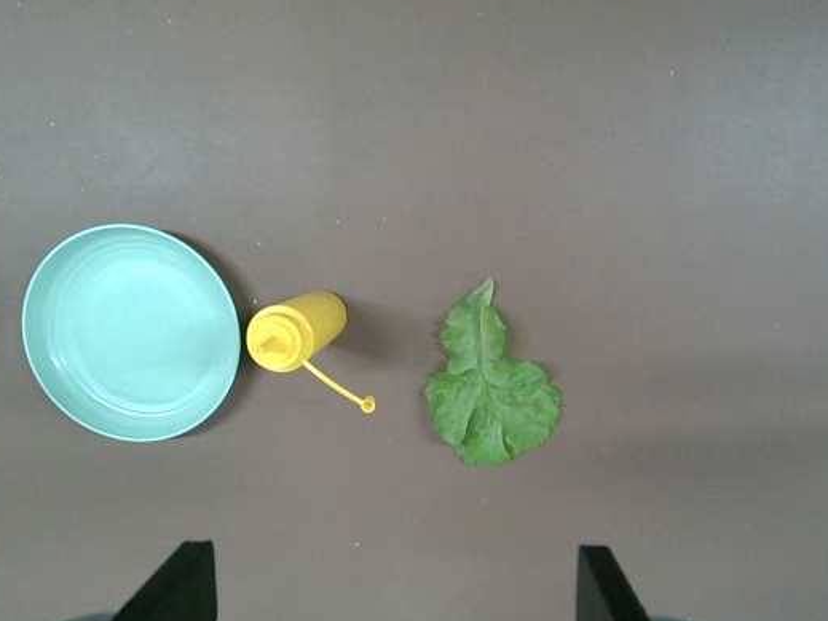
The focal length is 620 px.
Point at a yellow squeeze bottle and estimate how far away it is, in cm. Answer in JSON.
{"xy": [292, 334], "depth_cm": 41.9}
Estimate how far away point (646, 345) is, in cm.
56.2
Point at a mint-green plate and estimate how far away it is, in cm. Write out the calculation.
Pixel: (131, 334)
Opposite edges: (131, 225), (131, 441)
Size in the image = 441 - 225 = 216 px
Real size ~ 19.7 cm
Depth = focal length * real size / size in the image = 620 * 19.7 / 216 = 56.5 cm
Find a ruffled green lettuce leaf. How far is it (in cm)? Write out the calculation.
Pixel: (492, 383)
Opposite edges: (443, 322), (523, 453)
Size in the image = sqrt((523 - 443)**2 + (453 - 322)**2) = 153 px
Real size ~ 14.4 cm
Depth = focal length * real size / size in the image = 620 * 14.4 / 153 = 58.4 cm
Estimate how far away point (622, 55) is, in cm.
52.1
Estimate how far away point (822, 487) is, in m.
0.579
